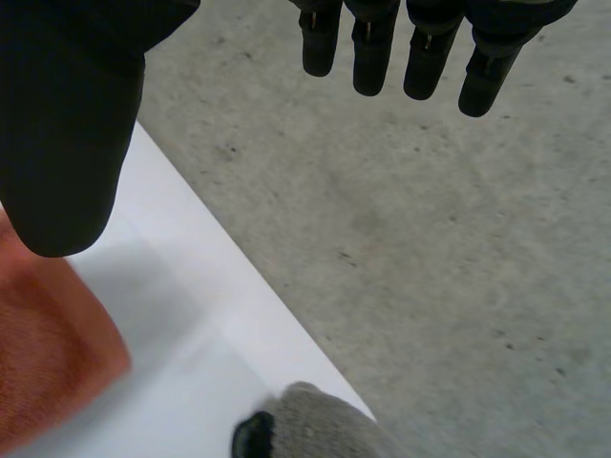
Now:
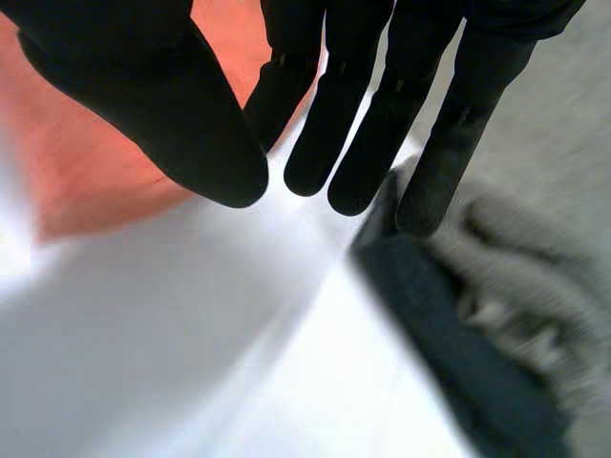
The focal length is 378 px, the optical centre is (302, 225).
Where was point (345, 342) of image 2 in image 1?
out of view
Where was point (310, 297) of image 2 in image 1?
out of view
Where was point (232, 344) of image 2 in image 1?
out of view
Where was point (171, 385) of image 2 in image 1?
out of view
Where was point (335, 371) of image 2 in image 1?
out of view
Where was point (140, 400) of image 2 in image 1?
out of view
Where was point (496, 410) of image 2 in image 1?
out of view
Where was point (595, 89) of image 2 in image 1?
[472, 269]
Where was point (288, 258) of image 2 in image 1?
out of view
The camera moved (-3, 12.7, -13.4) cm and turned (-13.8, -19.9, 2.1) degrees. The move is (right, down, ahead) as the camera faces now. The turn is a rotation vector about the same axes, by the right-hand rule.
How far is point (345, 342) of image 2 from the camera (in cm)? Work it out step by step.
Match in image 1: out of view, so can't triangulate
Depth ≈ 25.7 cm
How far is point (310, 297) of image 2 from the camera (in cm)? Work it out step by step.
Match in image 1: out of view, so can't triangulate
Depth ≈ 25.8 cm
